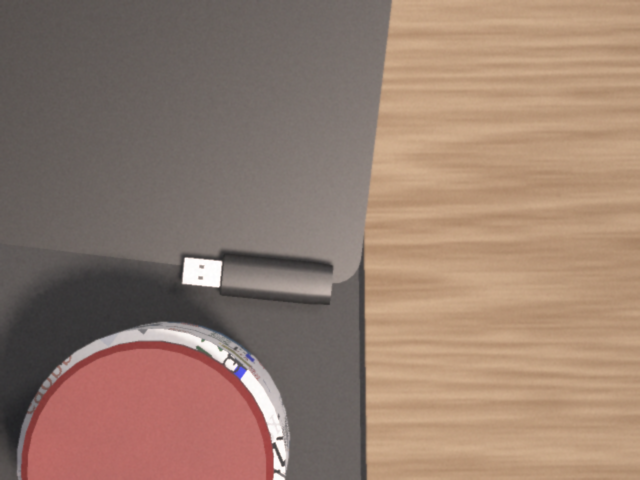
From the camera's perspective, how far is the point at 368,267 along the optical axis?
5.725 feet

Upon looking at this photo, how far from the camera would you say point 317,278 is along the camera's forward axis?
0.88m

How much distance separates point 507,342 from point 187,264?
0.88m

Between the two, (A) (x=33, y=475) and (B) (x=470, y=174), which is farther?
(B) (x=470, y=174)

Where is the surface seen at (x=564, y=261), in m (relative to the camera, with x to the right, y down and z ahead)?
(0.153, 0.013, 1.745)

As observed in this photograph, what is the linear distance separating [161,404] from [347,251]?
0.459 feet

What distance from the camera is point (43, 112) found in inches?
34.94

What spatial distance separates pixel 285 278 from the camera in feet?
2.87

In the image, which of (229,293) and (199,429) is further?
(229,293)

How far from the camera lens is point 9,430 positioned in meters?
0.89

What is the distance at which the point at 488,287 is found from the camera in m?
1.75

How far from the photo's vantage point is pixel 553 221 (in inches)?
68.71

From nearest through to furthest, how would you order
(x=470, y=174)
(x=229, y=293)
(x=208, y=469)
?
(x=208, y=469), (x=229, y=293), (x=470, y=174)

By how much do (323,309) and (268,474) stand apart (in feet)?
0.43

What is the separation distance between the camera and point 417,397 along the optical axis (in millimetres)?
1744

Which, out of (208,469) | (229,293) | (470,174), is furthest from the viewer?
(470,174)

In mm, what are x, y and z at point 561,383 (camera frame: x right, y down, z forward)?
(151, 89, 1744)

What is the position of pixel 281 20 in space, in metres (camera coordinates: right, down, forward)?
(-0.012, -0.070, 0.888)

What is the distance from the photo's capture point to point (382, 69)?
0.89 metres

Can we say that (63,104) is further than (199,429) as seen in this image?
Yes

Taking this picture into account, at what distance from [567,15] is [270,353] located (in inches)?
35.19

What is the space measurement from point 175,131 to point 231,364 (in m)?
0.13

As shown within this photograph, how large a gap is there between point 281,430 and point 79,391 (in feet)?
0.20
